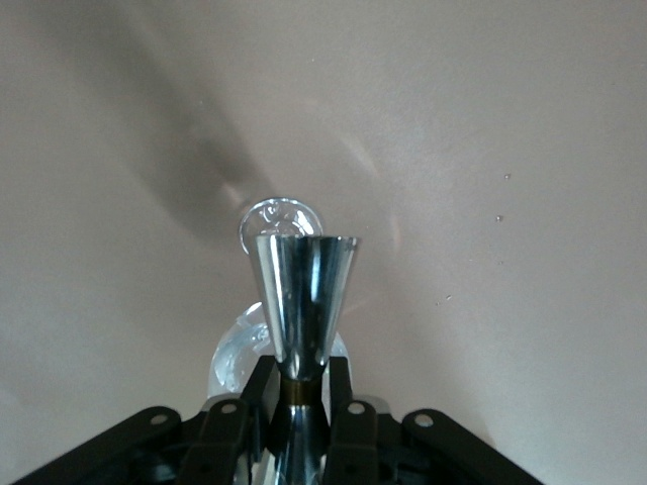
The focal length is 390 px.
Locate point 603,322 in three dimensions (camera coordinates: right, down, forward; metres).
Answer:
(0.308, 0.085, 0.433)

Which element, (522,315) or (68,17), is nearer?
(68,17)

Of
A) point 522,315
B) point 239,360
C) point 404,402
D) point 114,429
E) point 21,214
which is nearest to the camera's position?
point 114,429

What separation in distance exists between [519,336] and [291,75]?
365 mm

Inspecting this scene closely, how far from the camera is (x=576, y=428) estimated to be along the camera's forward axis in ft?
1.850

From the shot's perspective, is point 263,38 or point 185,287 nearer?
point 263,38

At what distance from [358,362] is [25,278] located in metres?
0.327

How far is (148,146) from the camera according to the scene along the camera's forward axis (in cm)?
27.8

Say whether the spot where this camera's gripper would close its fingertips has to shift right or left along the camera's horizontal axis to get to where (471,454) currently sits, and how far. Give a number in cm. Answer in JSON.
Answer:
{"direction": "right", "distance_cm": 4.6}

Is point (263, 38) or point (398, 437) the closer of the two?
point (398, 437)

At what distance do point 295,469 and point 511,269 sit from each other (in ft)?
1.033

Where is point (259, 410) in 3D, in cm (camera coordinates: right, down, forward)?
(-2.2, 5.3, 12.7)

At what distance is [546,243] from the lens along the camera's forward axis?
14.18 inches

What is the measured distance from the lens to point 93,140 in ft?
0.896

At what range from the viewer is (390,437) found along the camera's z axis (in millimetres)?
112

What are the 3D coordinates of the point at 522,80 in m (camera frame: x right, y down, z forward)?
(0.137, -0.117, 0.273)

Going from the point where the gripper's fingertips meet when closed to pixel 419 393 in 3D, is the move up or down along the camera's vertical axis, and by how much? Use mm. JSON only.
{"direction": "down", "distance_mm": 118}

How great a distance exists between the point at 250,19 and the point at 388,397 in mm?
422

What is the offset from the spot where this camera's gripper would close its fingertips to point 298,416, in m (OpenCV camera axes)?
(0.001, -0.006, -0.035)

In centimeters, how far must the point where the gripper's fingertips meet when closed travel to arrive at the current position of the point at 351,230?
18.9

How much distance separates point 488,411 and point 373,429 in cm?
48.8

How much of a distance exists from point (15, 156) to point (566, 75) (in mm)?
393

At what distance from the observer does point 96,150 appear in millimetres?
277

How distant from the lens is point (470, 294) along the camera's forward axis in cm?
39.0

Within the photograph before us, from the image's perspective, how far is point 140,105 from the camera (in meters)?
0.262

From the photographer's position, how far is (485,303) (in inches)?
15.72

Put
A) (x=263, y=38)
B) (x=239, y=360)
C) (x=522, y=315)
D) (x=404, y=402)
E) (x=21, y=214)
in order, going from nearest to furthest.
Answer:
1. (x=239, y=360)
2. (x=263, y=38)
3. (x=21, y=214)
4. (x=522, y=315)
5. (x=404, y=402)
